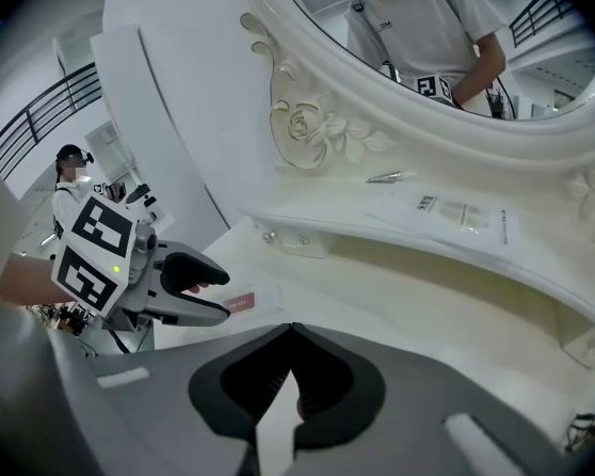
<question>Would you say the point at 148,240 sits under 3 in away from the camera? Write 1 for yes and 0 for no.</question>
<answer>0</answer>
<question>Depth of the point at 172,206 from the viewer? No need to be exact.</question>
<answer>About 29 in</answer>
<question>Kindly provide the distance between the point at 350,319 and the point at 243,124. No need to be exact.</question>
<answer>About 19 in</answer>
